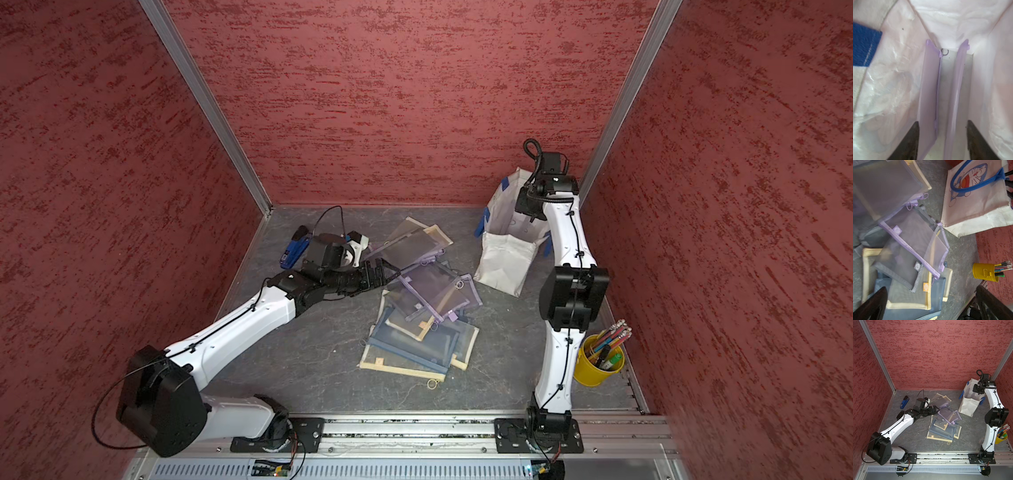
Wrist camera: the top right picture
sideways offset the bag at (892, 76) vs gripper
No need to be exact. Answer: Left 7 centimetres.
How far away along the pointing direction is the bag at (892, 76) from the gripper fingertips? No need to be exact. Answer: 6 centimetres.
